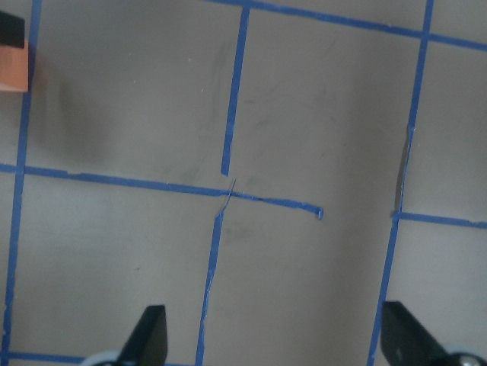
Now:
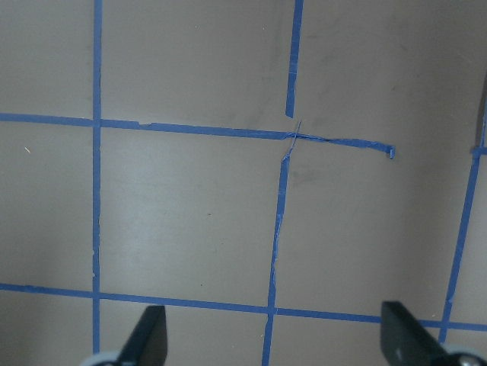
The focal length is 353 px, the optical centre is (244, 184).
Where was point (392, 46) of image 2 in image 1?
[322, 115]
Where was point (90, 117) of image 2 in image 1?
[14, 163]
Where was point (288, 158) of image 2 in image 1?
[221, 215]
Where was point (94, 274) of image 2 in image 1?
[5, 332]
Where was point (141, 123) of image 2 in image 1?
[69, 172]
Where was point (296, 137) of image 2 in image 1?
[230, 195]
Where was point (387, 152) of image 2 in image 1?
[316, 213]
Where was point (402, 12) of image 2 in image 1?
[331, 86]
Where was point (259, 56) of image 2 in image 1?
[196, 114]
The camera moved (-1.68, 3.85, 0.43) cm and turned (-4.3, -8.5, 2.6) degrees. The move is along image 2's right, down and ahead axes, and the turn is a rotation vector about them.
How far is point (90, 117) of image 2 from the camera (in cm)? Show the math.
In image 1: (14, 163)
Lens distortion: small
With the camera's turn undone = (14, 163) rotated by (4.3, 8.5, -2.6) degrees = (80, 148)
Shift in y = 148 - 117 = 31 px
Pixels from centre = 148 - 184 = -36 px
Depth = (focal length * move down - pixels from centre * move ahead) / shift = (353 * 3.85 - (-36) * 0.43) / 31 = (1359.05 - (-15.48)) / 31 = 1374.53 / 31 = 44.3 cm
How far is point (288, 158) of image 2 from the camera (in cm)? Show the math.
In image 1: (221, 215)
Lens distortion: small
With the camera's turn undone = (221, 215) rotated by (4.3, 8.5, -2.6) degrees = (274, 188)
Shift in y = 188 - 158 = 30 px
Pixels from centre = 188 - 184 = 4 px
Depth = (focal length * move down - pixels from centre * move ahead) / shift = (353 * 3.85 - 4 * 0.43) / 30 = (1359.05 - 1.72) / 30 = 1357.33 / 30 = 45.2 cm
